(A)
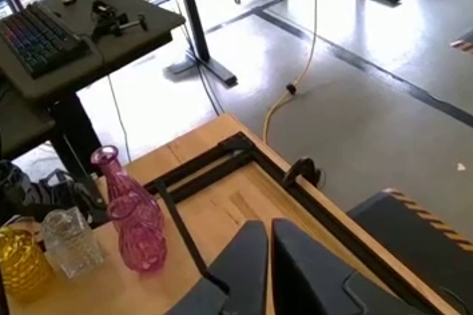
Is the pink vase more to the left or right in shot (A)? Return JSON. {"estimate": "left"}
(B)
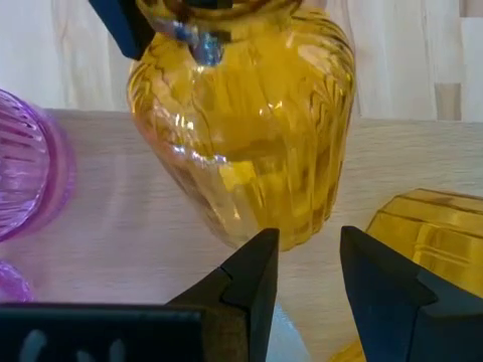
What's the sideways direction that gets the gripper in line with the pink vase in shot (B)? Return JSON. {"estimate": "left"}
